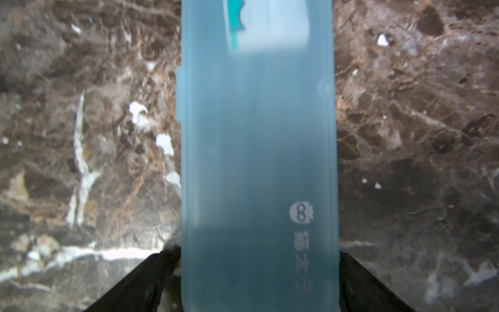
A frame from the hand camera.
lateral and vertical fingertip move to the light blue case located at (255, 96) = 0.004 metres to the right and 0.073 metres up
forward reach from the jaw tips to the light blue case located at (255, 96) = 0.039 metres
